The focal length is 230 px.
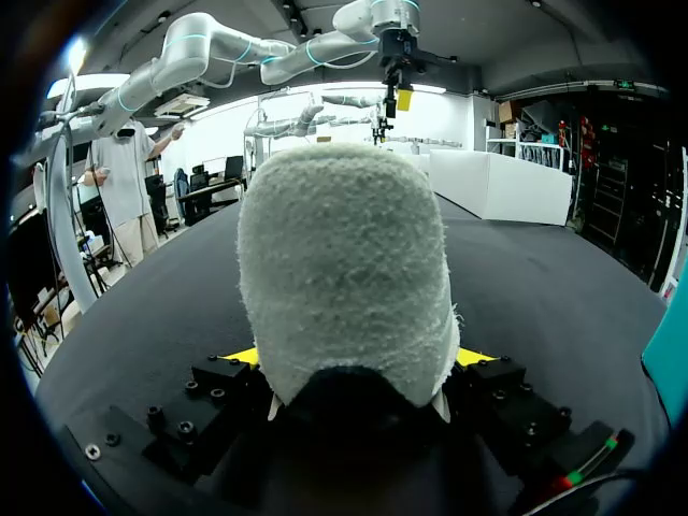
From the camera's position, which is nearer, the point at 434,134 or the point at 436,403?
the point at 436,403

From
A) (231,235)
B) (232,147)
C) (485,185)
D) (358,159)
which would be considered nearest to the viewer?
(358,159)

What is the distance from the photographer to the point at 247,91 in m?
3.299

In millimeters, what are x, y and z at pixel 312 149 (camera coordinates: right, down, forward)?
(-13, -32, 56)

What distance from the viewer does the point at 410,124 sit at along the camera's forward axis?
3.710 meters

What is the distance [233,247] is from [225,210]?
373 mm

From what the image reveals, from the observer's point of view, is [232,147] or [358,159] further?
[232,147]

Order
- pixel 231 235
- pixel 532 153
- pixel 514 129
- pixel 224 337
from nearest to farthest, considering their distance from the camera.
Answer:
pixel 224 337
pixel 231 235
pixel 532 153
pixel 514 129

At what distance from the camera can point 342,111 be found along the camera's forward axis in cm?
200.7

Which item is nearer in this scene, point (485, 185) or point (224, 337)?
point (224, 337)

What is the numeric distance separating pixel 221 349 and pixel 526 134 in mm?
4225

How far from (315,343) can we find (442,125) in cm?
488.3

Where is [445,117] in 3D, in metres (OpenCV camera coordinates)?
(1.728, -2.969, 3.631)

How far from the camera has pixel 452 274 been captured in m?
0.225

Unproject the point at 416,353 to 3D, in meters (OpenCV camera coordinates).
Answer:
(0.017, 0.027, 0.065)

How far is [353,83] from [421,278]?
500.5 centimetres

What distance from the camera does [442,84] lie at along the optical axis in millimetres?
3367

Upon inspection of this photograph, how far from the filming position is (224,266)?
0.253 m

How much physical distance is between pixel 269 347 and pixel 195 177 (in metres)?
5.021

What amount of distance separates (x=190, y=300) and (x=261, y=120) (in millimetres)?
1929

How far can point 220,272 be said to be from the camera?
0.237m

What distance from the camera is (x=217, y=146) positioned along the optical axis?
3821 millimetres

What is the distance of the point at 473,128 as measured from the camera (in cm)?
365.4
